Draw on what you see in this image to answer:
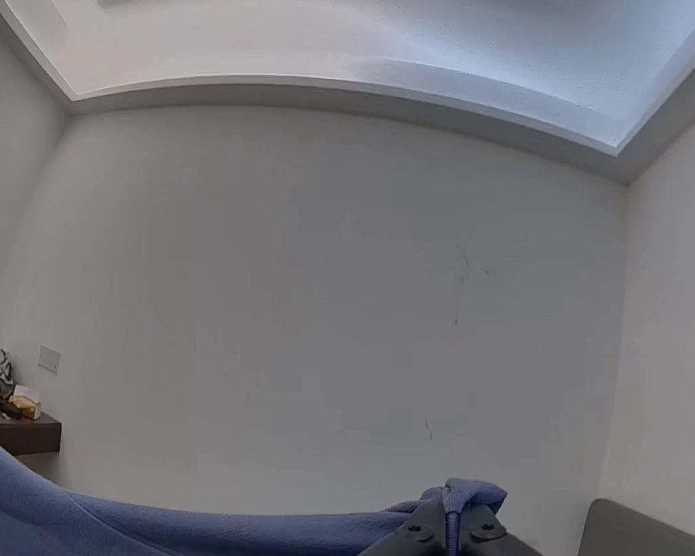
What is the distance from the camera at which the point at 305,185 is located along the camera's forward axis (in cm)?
155.9

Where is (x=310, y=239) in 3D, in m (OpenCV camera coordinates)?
(-0.145, -0.148, 1.478)

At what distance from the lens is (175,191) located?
1.659m

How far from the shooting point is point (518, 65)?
4.831 feet

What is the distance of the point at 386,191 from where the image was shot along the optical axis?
1.501 meters

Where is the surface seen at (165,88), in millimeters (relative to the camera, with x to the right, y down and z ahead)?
(-985, -979, 1729)

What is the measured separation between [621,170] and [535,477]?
4.416 feet

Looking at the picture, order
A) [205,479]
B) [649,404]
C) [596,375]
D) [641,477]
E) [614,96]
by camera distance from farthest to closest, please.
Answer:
[614,96], [205,479], [596,375], [649,404], [641,477]

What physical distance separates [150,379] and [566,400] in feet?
5.304

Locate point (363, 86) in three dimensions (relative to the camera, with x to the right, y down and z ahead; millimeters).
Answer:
(23, -812, 1514)

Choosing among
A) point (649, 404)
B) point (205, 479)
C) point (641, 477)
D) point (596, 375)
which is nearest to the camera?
point (641, 477)

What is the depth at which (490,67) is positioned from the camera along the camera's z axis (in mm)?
1534

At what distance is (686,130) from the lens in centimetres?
96.1

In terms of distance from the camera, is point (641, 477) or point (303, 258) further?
point (303, 258)

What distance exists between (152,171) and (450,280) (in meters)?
1.497

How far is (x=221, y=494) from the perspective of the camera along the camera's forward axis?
122.6 centimetres

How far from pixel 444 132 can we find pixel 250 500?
1.651 metres

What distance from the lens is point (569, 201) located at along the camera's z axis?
139.4 centimetres

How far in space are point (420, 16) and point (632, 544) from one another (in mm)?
2126

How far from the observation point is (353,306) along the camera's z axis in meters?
1.370

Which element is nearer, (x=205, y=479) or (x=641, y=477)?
(x=641, y=477)

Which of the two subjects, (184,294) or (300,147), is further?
(300,147)

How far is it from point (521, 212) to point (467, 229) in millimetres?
243
